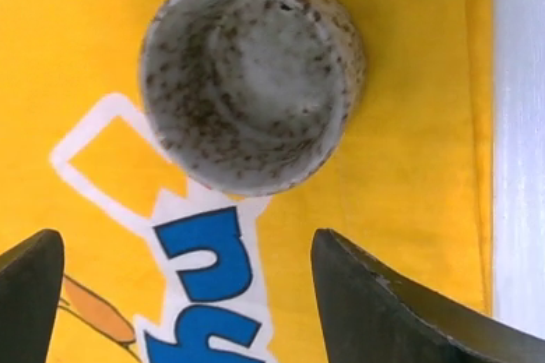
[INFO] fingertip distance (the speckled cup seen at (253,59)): 8 centimeters
